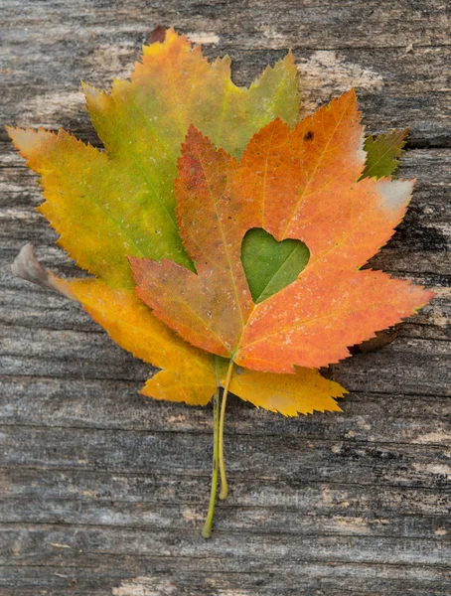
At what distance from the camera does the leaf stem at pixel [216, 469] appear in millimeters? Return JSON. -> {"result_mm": 264}
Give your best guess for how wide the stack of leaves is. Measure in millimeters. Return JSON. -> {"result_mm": 112}
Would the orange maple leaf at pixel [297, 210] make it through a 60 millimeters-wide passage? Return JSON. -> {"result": false}
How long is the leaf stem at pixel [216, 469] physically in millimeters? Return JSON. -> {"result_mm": 51}
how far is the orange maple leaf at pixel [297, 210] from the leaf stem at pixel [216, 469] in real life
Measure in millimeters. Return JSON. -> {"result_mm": 89}
